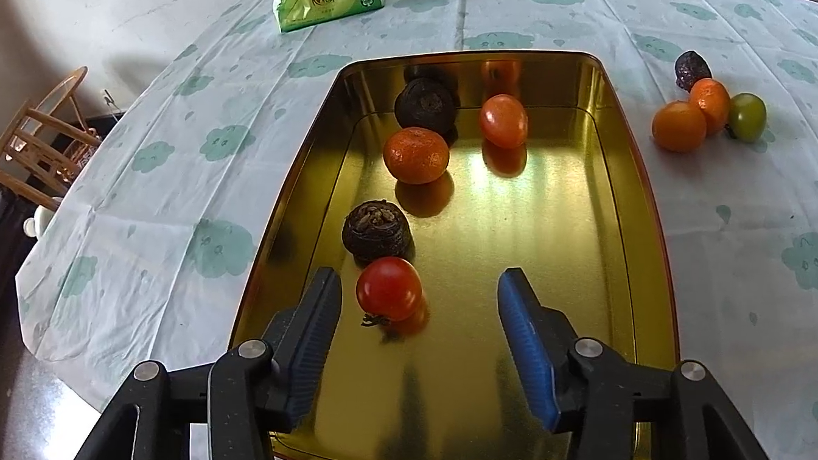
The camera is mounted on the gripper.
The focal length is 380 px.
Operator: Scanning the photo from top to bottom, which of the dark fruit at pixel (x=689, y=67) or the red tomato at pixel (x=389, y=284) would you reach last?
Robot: The red tomato.
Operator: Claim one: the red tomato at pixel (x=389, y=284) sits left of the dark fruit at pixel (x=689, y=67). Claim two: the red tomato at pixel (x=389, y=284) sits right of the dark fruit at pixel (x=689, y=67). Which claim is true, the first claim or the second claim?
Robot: The first claim.
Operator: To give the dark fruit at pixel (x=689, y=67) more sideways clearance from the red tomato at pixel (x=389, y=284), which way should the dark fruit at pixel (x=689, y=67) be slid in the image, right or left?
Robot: Right.
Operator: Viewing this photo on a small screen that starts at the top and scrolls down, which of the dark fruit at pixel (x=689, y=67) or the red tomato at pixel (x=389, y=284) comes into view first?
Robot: The dark fruit.
